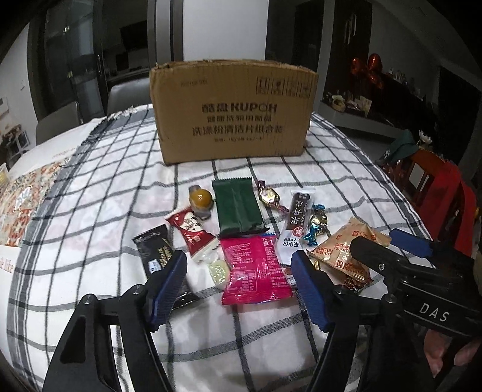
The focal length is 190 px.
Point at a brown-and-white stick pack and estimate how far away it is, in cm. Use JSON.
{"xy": [297, 223], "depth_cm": 18.7}
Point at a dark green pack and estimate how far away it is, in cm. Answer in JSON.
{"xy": [237, 209], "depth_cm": 20.5}
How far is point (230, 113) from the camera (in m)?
0.230
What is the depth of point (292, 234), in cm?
17.8
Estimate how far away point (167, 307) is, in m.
0.078
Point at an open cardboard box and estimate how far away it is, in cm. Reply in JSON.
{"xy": [233, 111], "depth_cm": 22.8}
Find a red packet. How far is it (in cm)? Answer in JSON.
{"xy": [192, 230], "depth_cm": 17.4}
